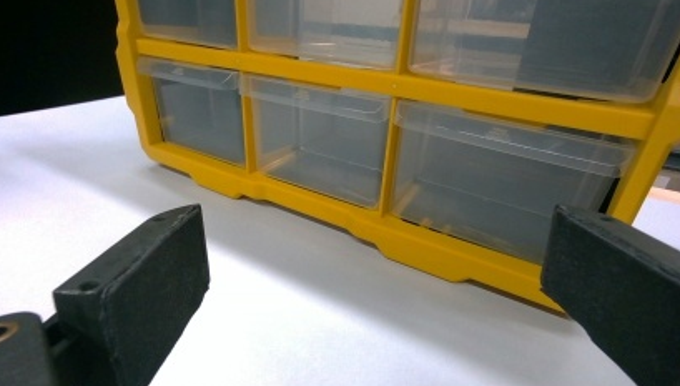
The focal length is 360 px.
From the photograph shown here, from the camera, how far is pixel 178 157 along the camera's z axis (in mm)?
329

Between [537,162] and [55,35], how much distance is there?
1.40 meters

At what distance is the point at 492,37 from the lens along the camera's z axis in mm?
179

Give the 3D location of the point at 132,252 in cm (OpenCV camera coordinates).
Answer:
(-4.0, 1.1, 7.0)

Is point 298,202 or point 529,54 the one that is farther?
point 298,202

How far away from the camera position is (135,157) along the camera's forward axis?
383 millimetres

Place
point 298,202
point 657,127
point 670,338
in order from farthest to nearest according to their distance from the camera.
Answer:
point 298,202 > point 657,127 > point 670,338

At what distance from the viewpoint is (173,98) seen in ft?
1.07

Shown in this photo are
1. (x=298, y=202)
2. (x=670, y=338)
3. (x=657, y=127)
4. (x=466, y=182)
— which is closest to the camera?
(x=670, y=338)

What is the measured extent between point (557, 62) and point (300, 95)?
0.15 m

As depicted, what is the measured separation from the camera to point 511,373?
0.17 m

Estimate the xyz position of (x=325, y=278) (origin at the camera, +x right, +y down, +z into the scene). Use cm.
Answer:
(-0.9, 5.4, 22.7)

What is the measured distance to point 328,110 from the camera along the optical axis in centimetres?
22.9

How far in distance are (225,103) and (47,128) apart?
0.32 m

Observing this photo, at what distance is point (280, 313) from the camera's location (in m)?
0.20

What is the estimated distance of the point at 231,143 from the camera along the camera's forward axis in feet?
1.01

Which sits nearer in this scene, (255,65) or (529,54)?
(529,54)

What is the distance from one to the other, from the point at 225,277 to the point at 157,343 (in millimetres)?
158

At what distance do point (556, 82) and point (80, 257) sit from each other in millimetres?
294

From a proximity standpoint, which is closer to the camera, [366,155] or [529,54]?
[529,54]

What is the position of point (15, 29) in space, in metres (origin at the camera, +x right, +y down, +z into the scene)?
(-0.911, -0.461, 1.018)

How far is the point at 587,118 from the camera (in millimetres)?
165

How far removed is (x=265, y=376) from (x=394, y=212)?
13.2 cm
